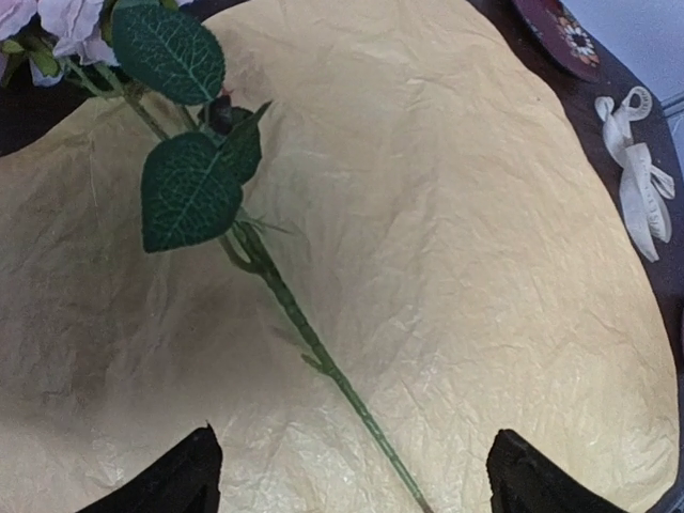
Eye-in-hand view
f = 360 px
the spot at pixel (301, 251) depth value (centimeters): 16.6
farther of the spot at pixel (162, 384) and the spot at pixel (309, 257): spot at pixel (309, 257)
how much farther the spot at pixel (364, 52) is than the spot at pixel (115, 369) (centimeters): 7.6
